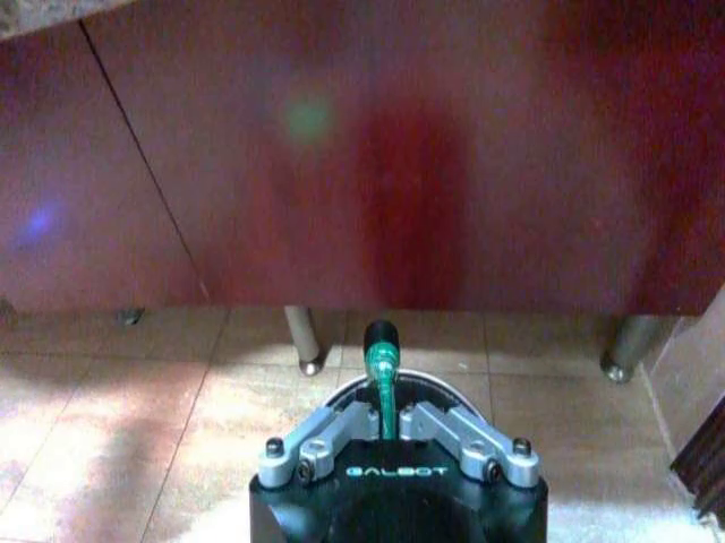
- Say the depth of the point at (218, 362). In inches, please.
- 31.6 inches
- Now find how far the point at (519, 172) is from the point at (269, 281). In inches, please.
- 14.9 inches
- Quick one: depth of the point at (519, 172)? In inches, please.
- 17.0 inches
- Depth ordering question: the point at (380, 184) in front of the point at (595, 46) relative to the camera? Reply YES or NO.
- NO
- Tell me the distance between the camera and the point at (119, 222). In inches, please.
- 21.7 inches
